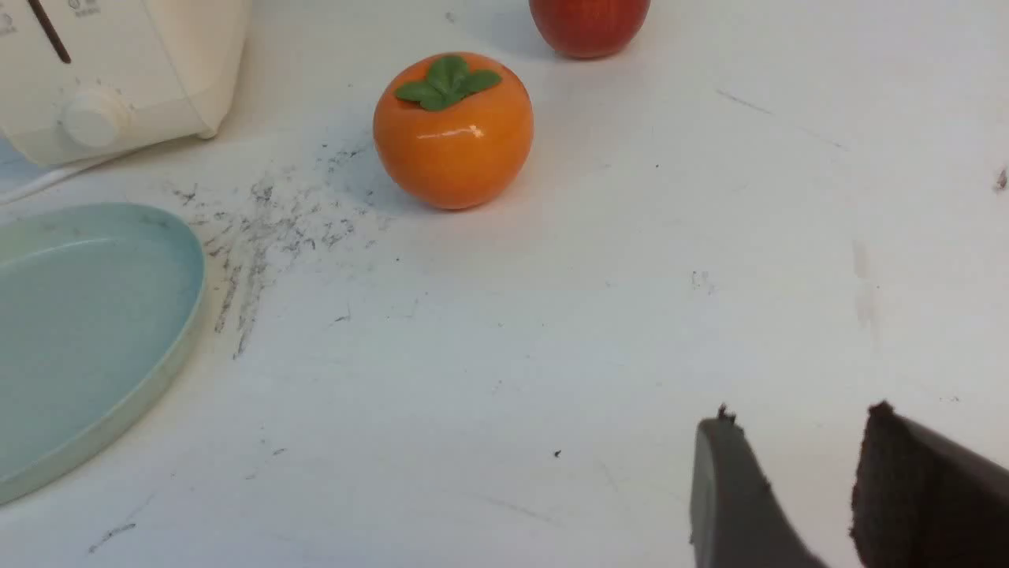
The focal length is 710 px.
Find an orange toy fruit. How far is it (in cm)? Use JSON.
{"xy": [453, 111], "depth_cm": 34.3}
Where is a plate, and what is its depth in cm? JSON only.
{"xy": [103, 267], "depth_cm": 38.1}
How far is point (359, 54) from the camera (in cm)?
55.2
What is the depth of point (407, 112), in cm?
35.1
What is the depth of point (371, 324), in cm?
32.8
